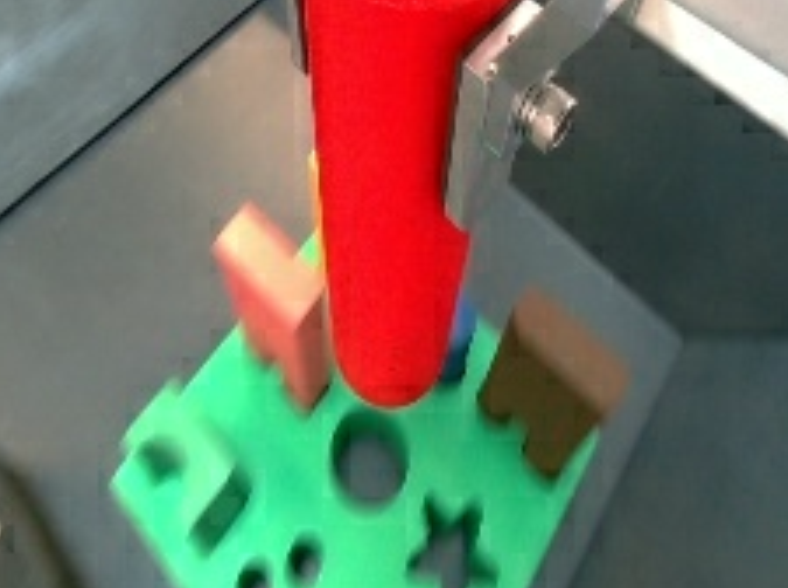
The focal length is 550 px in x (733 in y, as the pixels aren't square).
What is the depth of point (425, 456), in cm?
35.9
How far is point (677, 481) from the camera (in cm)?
37.1
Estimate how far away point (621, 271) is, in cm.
47.1
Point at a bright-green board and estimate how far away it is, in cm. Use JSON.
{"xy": [281, 481], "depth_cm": 35.1}
